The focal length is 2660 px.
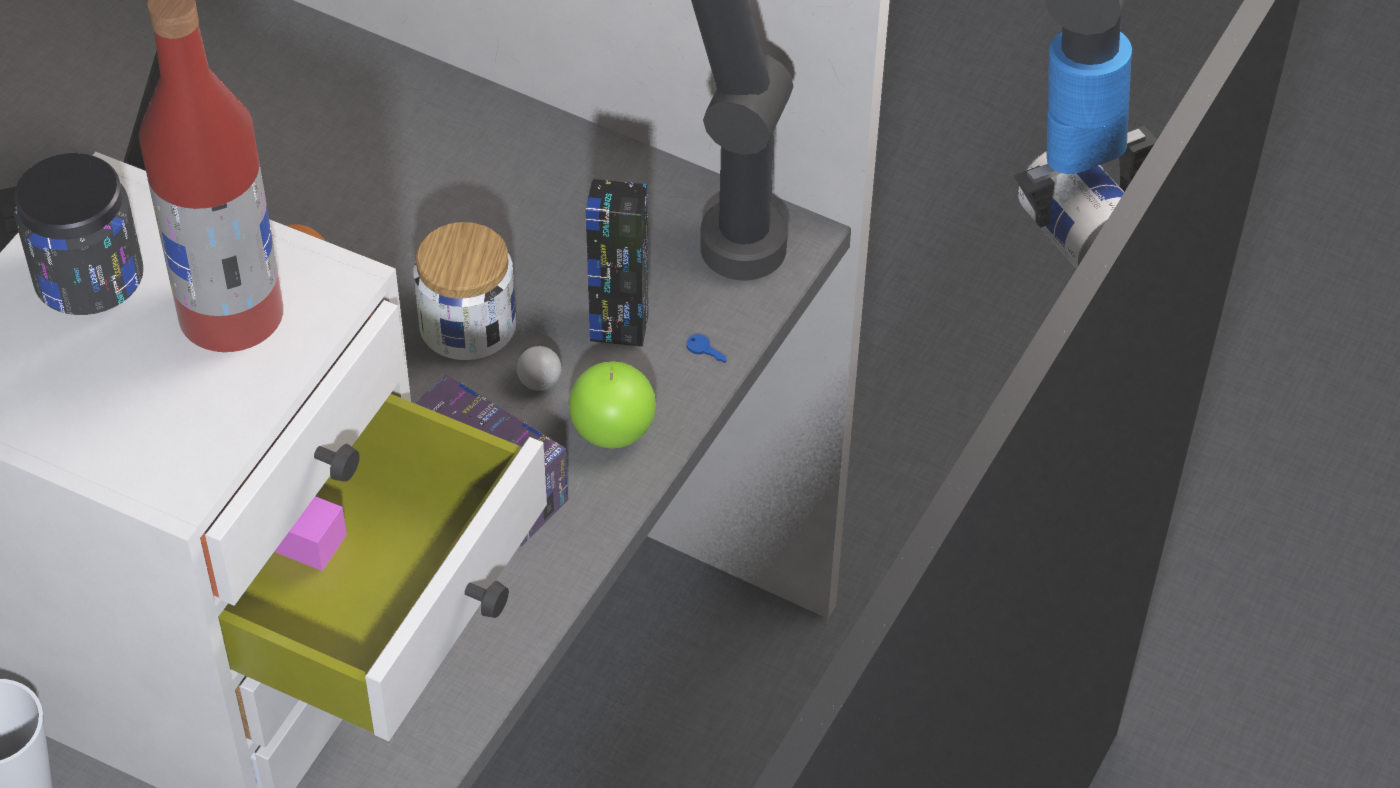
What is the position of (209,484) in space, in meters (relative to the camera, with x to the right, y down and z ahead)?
(-0.337, 0.062, 1.828)

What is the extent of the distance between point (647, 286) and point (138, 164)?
19.86 inches

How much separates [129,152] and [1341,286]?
5.186ft

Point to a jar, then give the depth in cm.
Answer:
(78, 234), 185.7 cm

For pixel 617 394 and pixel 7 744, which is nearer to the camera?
pixel 7 744

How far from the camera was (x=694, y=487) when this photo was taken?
297.0 centimetres

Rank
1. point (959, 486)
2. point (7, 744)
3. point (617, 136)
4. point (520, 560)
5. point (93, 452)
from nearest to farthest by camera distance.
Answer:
point (959, 486)
point (93, 452)
point (7, 744)
point (520, 560)
point (617, 136)

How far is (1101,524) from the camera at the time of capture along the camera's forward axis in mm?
2229

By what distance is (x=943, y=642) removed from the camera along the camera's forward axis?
1801mm

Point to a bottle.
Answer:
(207, 193)

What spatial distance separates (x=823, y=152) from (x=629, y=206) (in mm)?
254

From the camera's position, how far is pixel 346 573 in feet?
6.598

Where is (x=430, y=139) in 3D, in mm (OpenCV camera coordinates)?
(-262, -248, 2588)

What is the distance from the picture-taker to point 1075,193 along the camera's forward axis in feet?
7.466

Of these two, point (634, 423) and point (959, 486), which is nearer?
point (959, 486)

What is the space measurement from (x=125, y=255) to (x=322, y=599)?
29.9 cm

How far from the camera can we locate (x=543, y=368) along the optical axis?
236.2 cm

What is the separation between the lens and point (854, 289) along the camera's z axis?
8.476 feet

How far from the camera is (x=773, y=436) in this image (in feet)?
9.266
